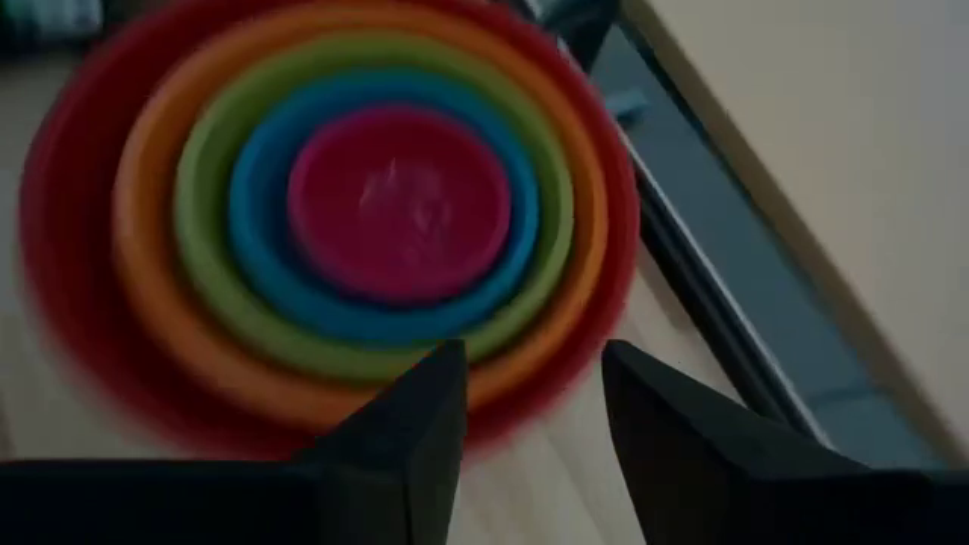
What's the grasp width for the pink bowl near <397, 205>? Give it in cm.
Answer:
11 centimeters
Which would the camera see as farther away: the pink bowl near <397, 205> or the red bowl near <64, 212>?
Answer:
the pink bowl
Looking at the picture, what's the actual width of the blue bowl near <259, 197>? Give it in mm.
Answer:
152 millimeters
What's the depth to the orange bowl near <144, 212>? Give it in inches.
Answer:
8 inches
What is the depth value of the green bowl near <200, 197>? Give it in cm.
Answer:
22 centimeters
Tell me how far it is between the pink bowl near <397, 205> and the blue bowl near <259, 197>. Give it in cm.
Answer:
7 centimeters
